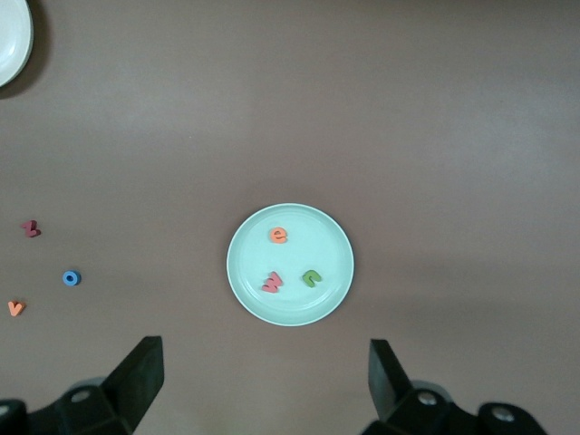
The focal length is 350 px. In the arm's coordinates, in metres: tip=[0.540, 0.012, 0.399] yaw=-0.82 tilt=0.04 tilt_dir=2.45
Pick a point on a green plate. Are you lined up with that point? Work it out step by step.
Green plate: pixel (338, 237)
Spot straight below the gripper: (291, 226)
Offset right in the image ≈ 0.073 m
Offset up in the image ≈ -0.017 m
Image right, in the arm's axes = (cos(yaw), sin(yaw)) = (cos(-0.82), sin(-0.82)) = (0.682, -0.731)
Image up, in the arm's axes = (-sin(yaw), cos(yaw)) = (0.731, 0.682)
Move = offset right × image right + offset up × image up = 0.073 × (0.682, -0.731) + (-0.017) × (0.731, 0.682) = (0.037, -0.065) m
New position = tip + move = (0.540, 0.012) + (0.037, -0.065) = (0.577, -0.053) m
Length of the move = √(0.037² + (-0.065)²) = 0.075 m
Lined up (within 0.02 m)? 0.075 ≥ 0.02, so no
